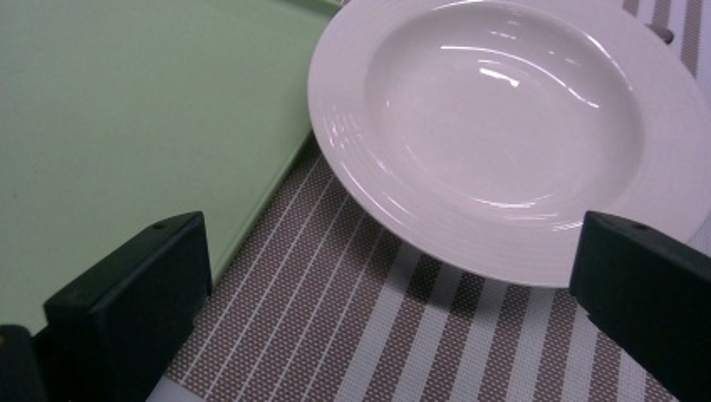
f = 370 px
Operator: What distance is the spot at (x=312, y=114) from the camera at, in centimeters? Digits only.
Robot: 18.4
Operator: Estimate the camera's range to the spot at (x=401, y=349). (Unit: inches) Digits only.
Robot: 6.7
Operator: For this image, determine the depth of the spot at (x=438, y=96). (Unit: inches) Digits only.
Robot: 8.8
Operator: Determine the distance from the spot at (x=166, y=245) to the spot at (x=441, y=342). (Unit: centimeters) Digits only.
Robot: 13.9
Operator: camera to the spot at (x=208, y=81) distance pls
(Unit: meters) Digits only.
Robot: 0.232
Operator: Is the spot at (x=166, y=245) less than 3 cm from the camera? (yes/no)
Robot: No
